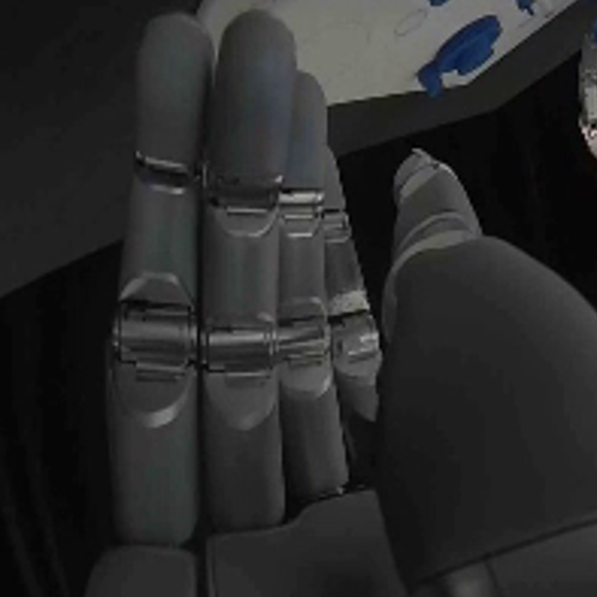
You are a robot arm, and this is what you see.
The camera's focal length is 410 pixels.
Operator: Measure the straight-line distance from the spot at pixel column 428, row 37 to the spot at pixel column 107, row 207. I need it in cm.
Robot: 24.1 centimetres
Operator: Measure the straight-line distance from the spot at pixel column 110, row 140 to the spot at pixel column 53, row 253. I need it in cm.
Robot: 11.1 centimetres
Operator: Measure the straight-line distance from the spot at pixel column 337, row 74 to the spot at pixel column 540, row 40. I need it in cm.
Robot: 37.5 centimetres
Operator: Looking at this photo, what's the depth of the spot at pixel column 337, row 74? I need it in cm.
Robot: 24.7 centimetres
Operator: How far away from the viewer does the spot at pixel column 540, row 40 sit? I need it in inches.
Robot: 16.7 inches
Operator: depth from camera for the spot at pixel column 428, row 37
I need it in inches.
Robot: 10.1 inches
